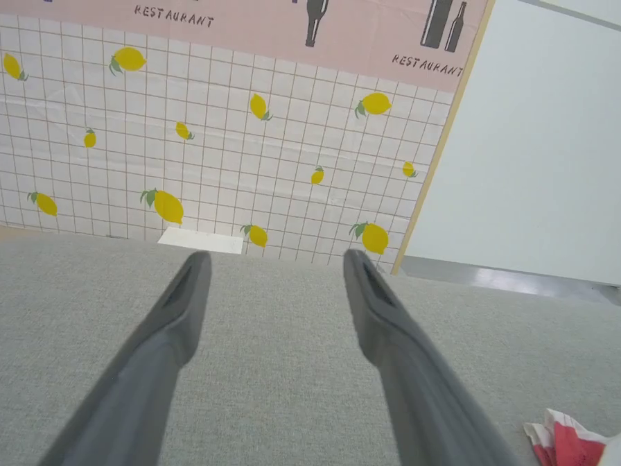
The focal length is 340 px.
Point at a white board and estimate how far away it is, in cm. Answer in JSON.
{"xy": [567, 191], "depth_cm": 109.4}
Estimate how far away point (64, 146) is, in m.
0.870
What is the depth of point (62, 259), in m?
0.397
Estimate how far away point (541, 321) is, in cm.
40.8
